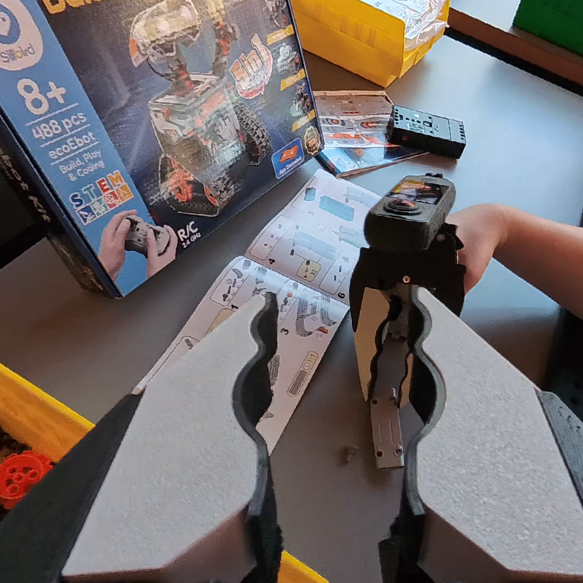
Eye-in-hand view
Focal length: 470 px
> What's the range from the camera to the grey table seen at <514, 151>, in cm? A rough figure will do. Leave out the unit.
72
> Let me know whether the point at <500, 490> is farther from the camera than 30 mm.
Yes
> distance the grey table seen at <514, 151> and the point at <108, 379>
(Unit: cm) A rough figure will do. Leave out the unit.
65
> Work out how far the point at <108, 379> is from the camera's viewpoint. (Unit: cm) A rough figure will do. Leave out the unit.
41
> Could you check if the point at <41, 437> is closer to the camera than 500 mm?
Yes
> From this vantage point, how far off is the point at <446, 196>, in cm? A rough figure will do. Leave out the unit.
35
